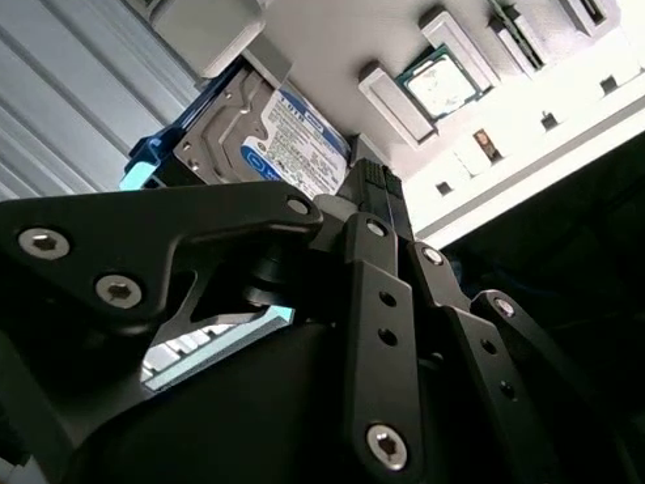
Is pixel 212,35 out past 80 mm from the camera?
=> Yes
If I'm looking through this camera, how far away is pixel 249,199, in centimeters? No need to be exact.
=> Maybe 11 cm.
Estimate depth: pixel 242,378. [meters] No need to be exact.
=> Pixel 242,378 sits about 0.08 m away.
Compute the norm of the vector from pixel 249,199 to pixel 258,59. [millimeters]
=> Close to 192 mm.
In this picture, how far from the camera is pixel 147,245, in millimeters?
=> I'd say 84 mm.
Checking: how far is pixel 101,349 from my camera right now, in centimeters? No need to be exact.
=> Maybe 7 cm.
